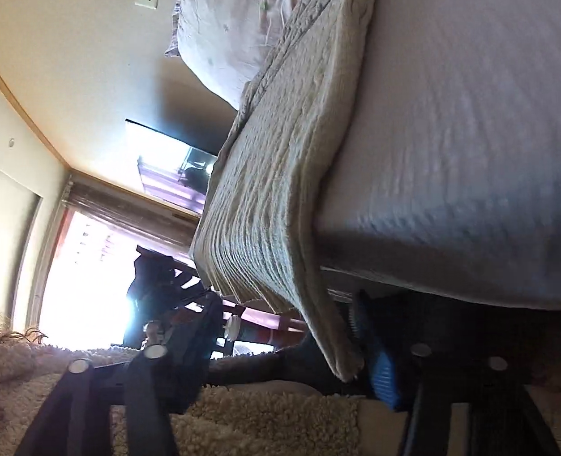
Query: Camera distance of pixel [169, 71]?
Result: 0.87 m
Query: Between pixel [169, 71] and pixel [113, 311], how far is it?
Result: 3.72 m
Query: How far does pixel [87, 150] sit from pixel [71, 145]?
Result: 0.25 m
